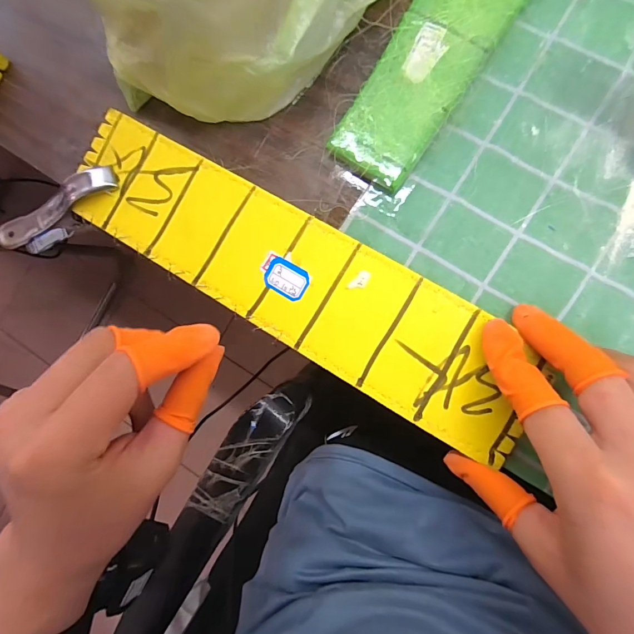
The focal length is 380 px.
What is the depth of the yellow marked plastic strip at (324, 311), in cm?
24.8
